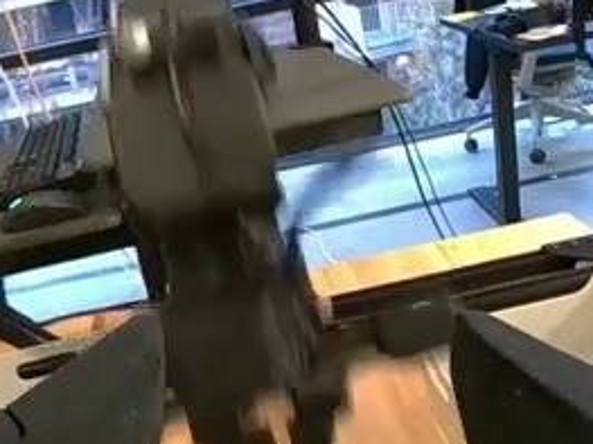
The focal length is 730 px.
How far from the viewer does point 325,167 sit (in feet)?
11.720

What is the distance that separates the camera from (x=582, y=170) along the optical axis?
10.970ft

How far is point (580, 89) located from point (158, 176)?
385.2 centimetres

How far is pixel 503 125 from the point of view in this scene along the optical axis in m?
2.917

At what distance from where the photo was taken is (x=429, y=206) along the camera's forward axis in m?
3.064

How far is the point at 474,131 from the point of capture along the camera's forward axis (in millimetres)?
3803

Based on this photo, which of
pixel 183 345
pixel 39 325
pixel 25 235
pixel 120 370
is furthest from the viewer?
pixel 25 235

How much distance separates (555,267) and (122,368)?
0.733 metres

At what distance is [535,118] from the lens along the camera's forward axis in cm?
363.1

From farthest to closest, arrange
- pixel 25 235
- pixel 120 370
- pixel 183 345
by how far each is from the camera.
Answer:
pixel 25 235, pixel 183 345, pixel 120 370

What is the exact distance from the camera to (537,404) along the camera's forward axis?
3.23 inches

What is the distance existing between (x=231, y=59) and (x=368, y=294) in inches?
20.74

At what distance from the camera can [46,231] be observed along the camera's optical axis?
962 millimetres

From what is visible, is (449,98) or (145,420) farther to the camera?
(449,98)

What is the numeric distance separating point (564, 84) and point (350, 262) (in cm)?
308.7

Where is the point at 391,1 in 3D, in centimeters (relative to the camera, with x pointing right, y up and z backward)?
(45.1, 106.6, -354.5)

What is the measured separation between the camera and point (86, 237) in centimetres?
96.3

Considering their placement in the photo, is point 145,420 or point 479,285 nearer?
point 145,420

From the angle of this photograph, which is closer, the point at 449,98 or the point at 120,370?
the point at 120,370

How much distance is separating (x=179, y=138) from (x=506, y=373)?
20.0 centimetres

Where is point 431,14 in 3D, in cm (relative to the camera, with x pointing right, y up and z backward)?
(65.1, 100.8, -358.3)

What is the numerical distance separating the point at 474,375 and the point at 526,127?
379.8 cm

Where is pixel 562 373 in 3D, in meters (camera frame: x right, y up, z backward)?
(0.030, -0.017, -0.085)
